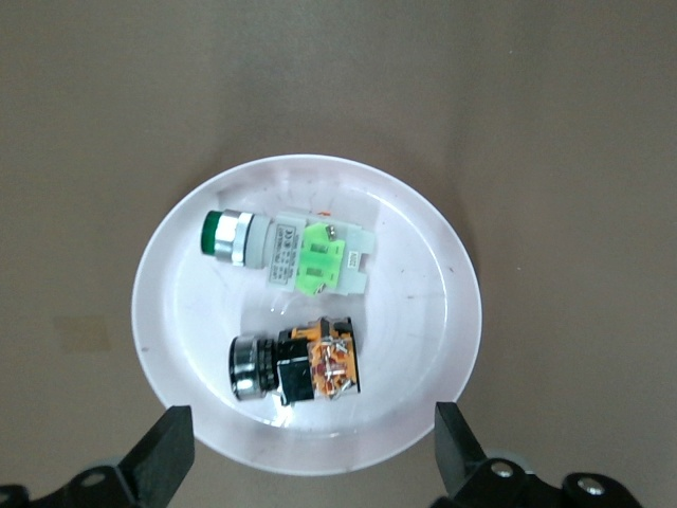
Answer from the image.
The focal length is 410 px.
Left or right: which way must the jaws travel to line up with the orange switch at 297,365? Left.
For this image, determine the depth of the orange switch at 297,365. Round it. 21 cm.
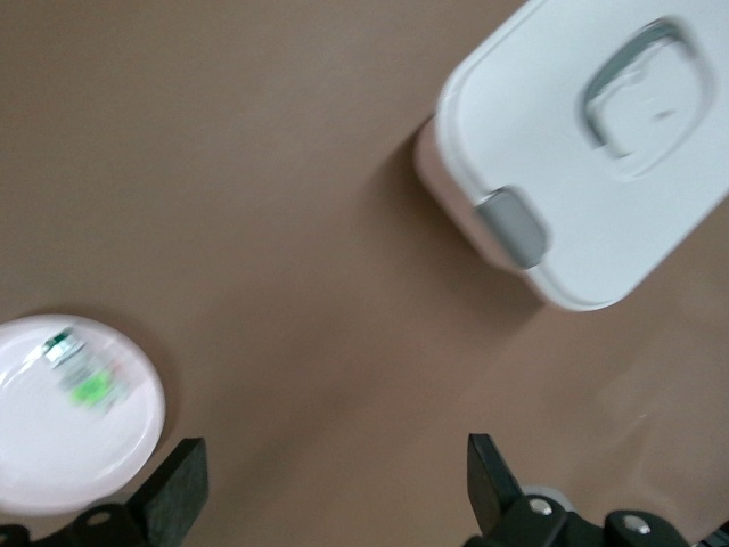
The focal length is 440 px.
Left or right: which way must the jaws travel to line up with the pink plate at 44,455? Left.
For this image, determine the depth of the pink plate at 44,455. Round it. 42 cm.
